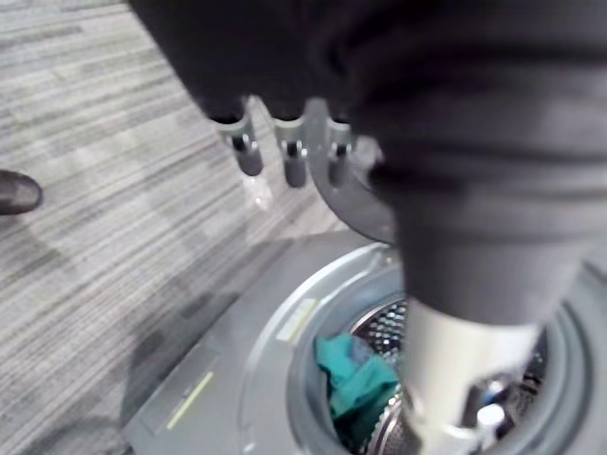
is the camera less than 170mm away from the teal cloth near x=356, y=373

No

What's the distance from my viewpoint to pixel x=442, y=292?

Close to 62mm.

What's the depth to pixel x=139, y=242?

Roughly 547mm from the viewpoint.

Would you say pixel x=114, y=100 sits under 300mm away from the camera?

No

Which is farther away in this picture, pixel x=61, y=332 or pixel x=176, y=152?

Pixel x=176, y=152, by depth.

